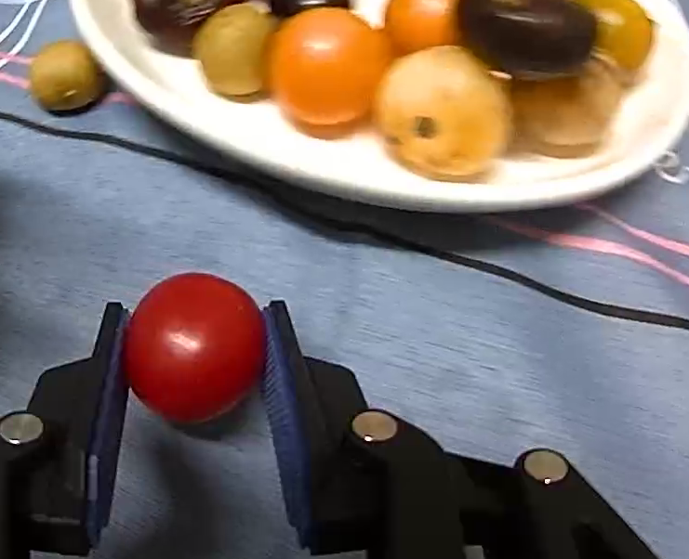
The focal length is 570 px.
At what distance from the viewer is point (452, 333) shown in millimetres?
149

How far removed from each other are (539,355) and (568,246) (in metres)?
0.037

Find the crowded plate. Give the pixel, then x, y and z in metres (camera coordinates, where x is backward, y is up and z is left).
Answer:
(112, 32), at (-0.161, 0.080, 0.073)

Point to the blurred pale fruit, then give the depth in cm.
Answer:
(568, 108), 15.9 cm

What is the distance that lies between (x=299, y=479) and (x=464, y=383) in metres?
0.074

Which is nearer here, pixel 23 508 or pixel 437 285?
pixel 23 508

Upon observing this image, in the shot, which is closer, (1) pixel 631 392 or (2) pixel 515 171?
(1) pixel 631 392

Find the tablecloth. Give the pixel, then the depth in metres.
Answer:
(531,405), 0.142 metres

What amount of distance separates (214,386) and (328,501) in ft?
0.129

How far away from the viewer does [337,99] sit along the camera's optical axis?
15.8 centimetres

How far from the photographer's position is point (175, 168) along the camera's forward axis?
165 millimetres

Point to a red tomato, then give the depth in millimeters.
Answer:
(193,347), 103 millimeters

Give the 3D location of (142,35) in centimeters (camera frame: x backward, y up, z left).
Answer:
(-17.9, 8.6, 6.9)

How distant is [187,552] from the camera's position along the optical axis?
0.380 ft

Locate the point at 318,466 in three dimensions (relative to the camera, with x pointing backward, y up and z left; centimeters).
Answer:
(-7.9, -2.7, 0.3)

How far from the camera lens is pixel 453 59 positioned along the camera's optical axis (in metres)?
0.148

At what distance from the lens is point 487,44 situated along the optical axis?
0.138 metres

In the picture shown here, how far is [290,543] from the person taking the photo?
12.0 centimetres

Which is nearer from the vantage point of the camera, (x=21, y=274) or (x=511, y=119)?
(x=21, y=274)

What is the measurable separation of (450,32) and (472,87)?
0.033 m

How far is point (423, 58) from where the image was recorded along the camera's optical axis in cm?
15.1
